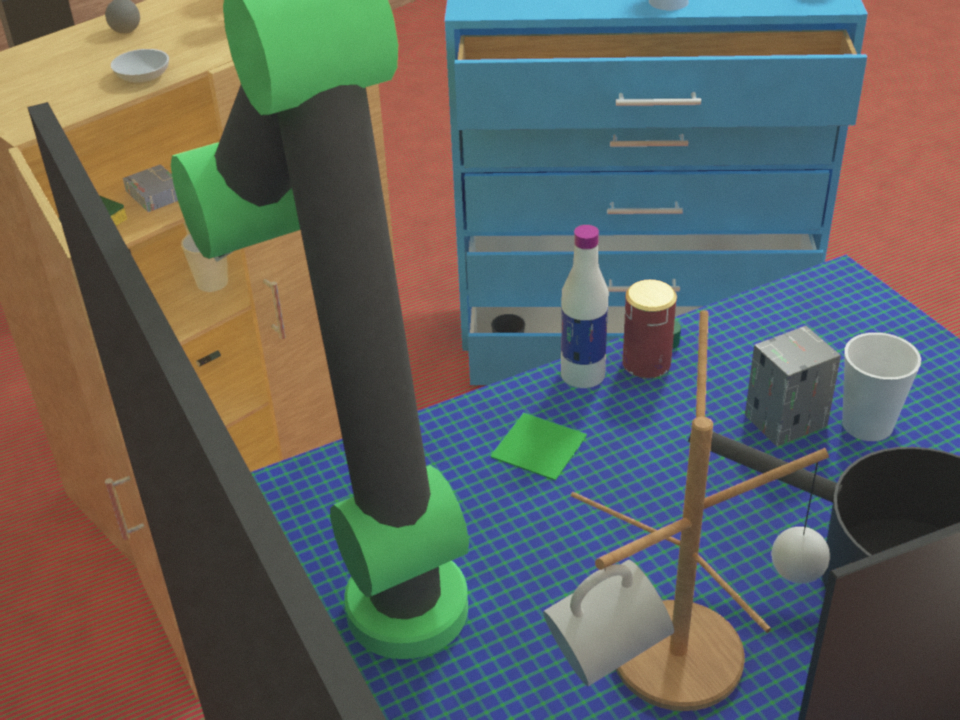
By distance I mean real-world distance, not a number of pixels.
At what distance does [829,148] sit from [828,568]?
1.361 m

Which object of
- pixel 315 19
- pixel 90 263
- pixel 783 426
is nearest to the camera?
pixel 315 19

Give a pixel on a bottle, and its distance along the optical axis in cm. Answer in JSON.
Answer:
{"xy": [584, 314], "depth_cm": 161.2}

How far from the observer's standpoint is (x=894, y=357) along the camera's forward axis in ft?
5.193

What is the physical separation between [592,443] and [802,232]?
1264 mm

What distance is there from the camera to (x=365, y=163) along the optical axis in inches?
42.48

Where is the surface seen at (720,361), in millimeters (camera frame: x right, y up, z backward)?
(329, -2, -1724)

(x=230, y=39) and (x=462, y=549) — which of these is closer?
(x=230, y=39)

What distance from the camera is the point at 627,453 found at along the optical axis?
1.590 m

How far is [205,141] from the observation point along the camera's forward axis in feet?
7.519

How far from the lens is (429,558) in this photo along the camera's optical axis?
50.78 inches

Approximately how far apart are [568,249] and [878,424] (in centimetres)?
135.5

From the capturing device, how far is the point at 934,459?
1419 mm

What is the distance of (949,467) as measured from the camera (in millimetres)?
1416

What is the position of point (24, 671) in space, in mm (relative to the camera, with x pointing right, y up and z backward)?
(-817, -559, -2258)

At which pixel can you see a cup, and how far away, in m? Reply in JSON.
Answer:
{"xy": [875, 394], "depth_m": 1.532}

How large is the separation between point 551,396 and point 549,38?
1024mm

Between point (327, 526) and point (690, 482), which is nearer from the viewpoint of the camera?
point (690, 482)

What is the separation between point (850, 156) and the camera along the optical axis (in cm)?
353.7
